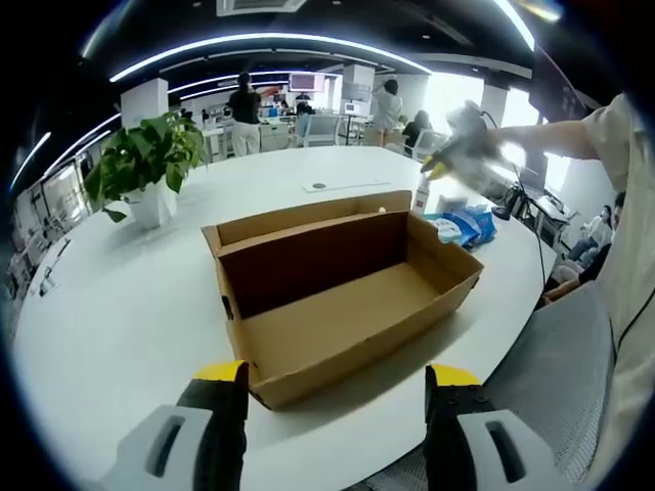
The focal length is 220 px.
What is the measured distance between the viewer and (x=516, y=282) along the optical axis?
35.2 cm

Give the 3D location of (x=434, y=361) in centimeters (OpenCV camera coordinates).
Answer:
(12.0, 11.9, 23.1)

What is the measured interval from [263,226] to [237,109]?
2.438 meters

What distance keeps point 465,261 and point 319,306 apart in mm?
208

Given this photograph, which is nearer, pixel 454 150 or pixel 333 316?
pixel 333 316

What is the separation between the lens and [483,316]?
28.5 cm

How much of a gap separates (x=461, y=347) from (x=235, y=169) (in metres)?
0.900

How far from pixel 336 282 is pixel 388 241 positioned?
0.106 m

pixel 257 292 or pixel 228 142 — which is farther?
pixel 228 142

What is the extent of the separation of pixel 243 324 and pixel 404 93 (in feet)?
19.245

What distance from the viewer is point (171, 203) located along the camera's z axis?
441mm

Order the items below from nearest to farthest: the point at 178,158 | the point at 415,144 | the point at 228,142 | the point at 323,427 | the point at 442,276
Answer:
the point at 323,427 < the point at 442,276 < the point at 178,158 < the point at 228,142 < the point at 415,144

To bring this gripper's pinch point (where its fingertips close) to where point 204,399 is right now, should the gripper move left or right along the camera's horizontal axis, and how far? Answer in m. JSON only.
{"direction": "left", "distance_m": 0.051}

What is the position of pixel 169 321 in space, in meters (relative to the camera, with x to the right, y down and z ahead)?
(-0.245, 0.081, 0.236)

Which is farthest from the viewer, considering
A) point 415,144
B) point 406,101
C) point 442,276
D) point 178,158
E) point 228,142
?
point 406,101

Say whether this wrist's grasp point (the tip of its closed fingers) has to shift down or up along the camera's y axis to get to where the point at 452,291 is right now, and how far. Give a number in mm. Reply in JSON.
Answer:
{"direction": "up", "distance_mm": 24}

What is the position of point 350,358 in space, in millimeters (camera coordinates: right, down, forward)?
(11, 77, 168)

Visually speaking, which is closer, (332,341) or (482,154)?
(332,341)

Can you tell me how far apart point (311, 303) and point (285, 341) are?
0.217ft

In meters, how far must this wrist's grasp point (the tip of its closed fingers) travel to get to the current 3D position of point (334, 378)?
0.091

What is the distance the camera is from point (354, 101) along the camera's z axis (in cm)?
285.3

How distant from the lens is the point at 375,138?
3247 mm

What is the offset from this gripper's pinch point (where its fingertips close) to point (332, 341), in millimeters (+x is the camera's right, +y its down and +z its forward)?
(-4, 39, 121)

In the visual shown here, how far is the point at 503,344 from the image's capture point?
0.244 meters

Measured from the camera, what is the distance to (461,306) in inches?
11.82

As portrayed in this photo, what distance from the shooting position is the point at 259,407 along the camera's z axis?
0.588 feet

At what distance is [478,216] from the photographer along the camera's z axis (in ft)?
1.444
